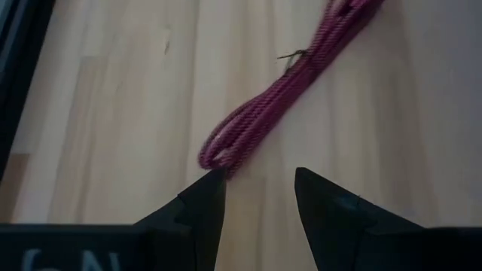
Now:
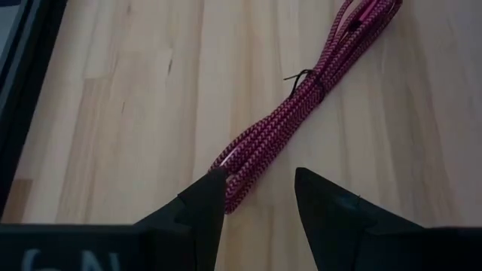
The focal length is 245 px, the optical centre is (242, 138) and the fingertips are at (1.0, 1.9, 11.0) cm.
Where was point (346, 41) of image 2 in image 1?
[338, 24]
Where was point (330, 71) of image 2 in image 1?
[322, 52]
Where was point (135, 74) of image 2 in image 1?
[133, 53]
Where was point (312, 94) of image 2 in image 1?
[305, 74]
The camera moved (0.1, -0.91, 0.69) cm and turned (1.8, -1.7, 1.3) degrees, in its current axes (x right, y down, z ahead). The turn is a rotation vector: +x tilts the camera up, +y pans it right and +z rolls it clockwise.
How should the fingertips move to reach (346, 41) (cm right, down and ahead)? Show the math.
Same point in image 1: (338, 24)
Lens distortion: small
Corrected for the turn = (338, 24) rotated by (-1.8, 1.7, -1.3) degrees = (343, 30)
Parallax in y = 30 - 41 = -11 px
Pixels from centre = 30 - 138 = -108 px
Depth = (focal length * move down - pixels from centre * move ahead) / parallax = (245 * (-0.91) - (-108) * 0.69) / (-11) = (-222.95 - (-74.52)) / (-11) = -148.43 / (-11) = 13.5 cm
Right of the camera = (x - centre x) * depth / focal length = (346 - 242) * 13.5 / 245 = 5.7 cm
Down from the camera = (y - centre y) * depth / focal length = (41 - 138) * 13.5 / 245 = -5.3 cm
From the fingertips = (right, down, depth) - fingertips = (5.7, -5.3, 13.5) - (1.0, 1.9, 11.0) = (4.7, -7.2, 2.5) cm
Between the fingers? no
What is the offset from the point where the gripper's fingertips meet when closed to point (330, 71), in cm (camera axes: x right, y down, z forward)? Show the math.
Same point in image 1: (322, 52)
Lens distortion: small, but the point shifts too little to triangulate reliably
Estimated depth ~ 14.1 cm
Right of the camera = (x - centre x) * depth / focal length = (330 - 242) * 14.1 / 245 = 5.1 cm
Down from the camera = (y - centre y) * depth / focal length = (71 - 138) * 14.1 / 245 = -3.9 cm
From the fingertips = (right, down, depth) - fingertips = (5.1, -3.9, 14.1) - (1.0, 1.9, 11.0) = (4.1, -5.8, 3.1) cm
Between the fingers? no
